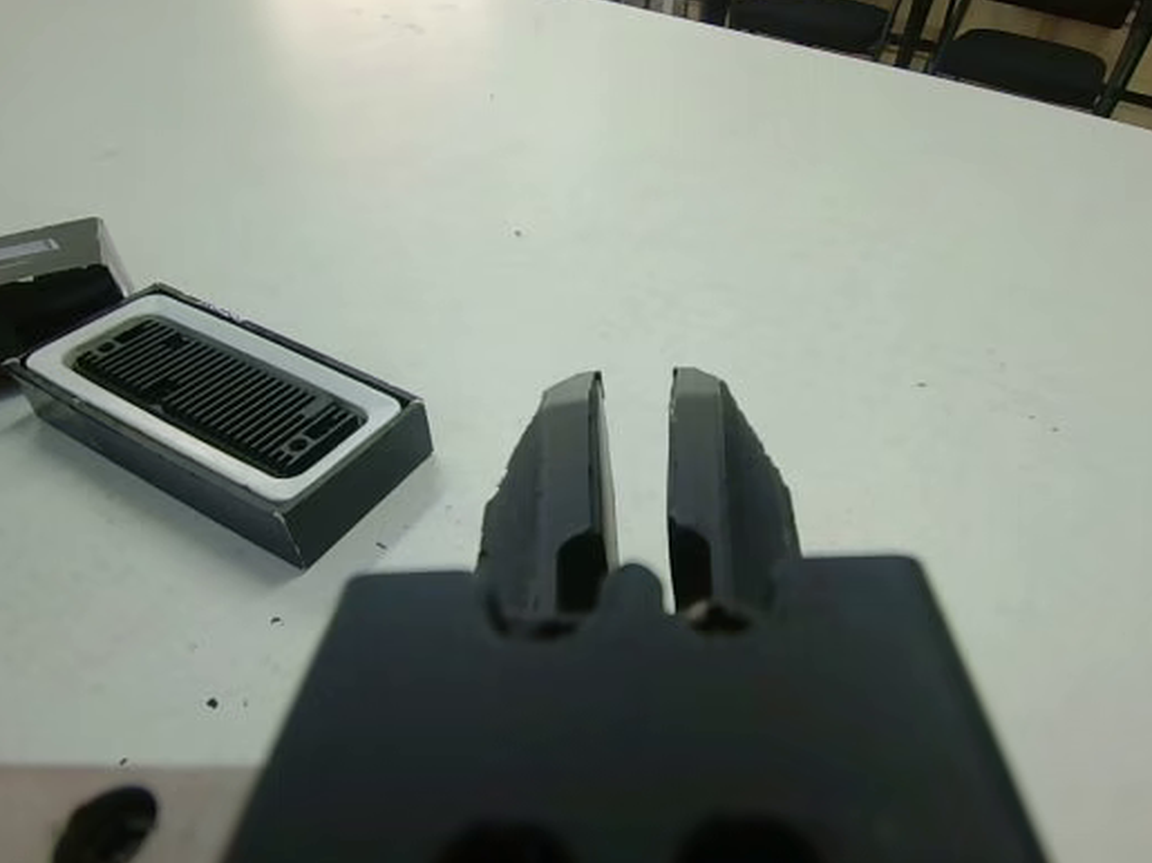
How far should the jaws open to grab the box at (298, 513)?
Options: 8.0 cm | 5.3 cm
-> 5.3 cm
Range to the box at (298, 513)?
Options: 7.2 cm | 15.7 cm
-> 15.7 cm
